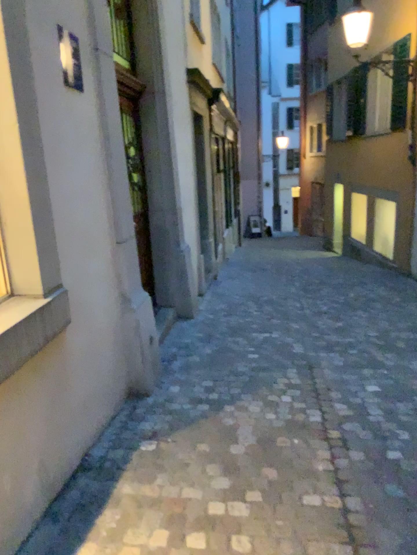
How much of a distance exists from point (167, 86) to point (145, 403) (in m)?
3.17

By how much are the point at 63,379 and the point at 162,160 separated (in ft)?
10.1

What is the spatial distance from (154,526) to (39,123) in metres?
1.77

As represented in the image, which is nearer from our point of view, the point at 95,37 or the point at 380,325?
the point at 95,37

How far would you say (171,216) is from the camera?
16.0 ft

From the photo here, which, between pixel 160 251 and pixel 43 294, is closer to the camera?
pixel 43 294

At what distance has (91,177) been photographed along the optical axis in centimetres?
262

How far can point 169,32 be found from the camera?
15.0 feet

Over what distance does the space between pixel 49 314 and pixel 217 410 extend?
1.41 meters

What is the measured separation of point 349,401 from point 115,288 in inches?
68.4

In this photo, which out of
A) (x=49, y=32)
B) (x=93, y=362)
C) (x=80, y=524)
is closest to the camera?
(x=80, y=524)

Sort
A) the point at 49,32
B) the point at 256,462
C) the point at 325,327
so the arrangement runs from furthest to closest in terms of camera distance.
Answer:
1. the point at 325,327
2. the point at 256,462
3. the point at 49,32

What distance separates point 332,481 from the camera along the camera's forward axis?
2.19m

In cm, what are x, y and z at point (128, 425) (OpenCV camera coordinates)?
(-48, 93, 276)

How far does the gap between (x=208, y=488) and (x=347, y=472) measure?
70 centimetres

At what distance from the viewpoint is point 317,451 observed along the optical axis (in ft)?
8.05

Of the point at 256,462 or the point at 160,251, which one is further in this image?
the point at 160,251

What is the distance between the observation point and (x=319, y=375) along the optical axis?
3.52 metres

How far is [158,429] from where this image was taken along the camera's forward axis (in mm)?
2709

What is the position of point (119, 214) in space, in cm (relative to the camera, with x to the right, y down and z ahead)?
(-59, -38, 305)

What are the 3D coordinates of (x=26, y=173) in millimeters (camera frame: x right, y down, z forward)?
(-756, -409, 1903)

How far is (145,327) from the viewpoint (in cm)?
330

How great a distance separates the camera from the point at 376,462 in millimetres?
2354
